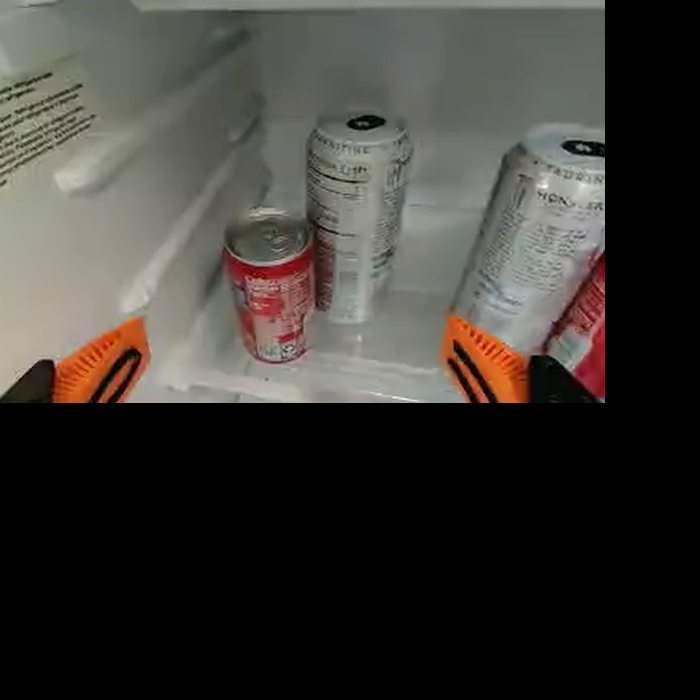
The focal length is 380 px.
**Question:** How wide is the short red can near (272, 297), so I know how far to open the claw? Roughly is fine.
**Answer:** 5 centimeters

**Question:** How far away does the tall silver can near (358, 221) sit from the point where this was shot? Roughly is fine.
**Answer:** 24 centimeters

